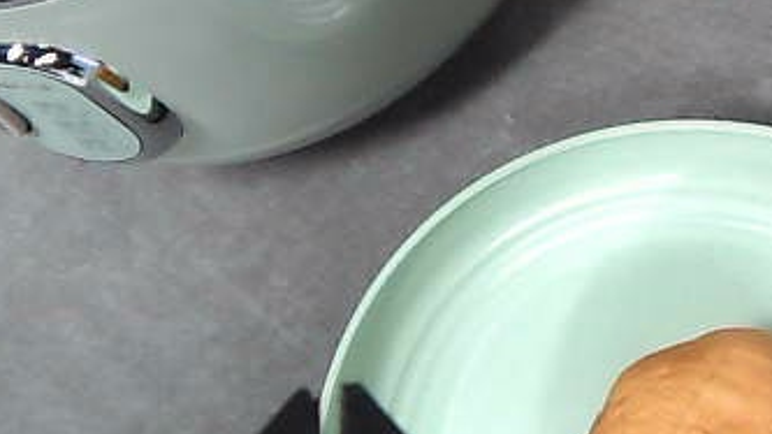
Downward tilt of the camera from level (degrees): 63
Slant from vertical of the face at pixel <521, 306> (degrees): 78
